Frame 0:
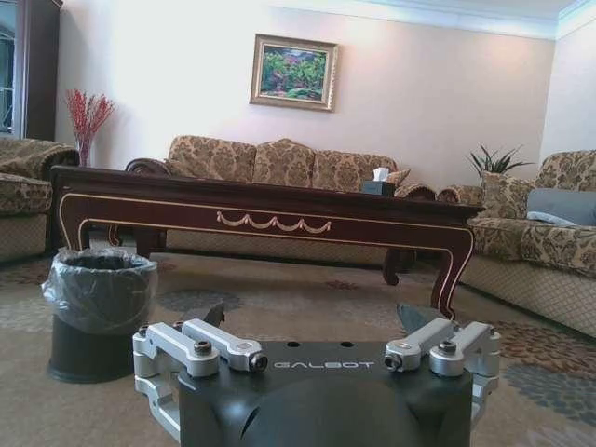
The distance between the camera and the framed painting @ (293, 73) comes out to 3.48 m.
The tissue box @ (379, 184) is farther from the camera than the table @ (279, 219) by 0.33 m.
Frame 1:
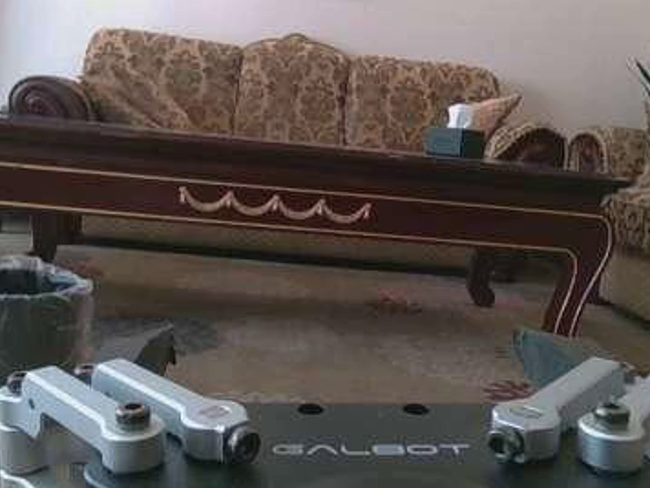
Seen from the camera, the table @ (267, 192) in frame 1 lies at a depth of 1.69 m.
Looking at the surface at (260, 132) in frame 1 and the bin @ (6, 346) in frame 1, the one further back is the surface at (260, 132) in frame 1.
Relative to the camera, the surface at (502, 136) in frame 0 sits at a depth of 3.65 m.
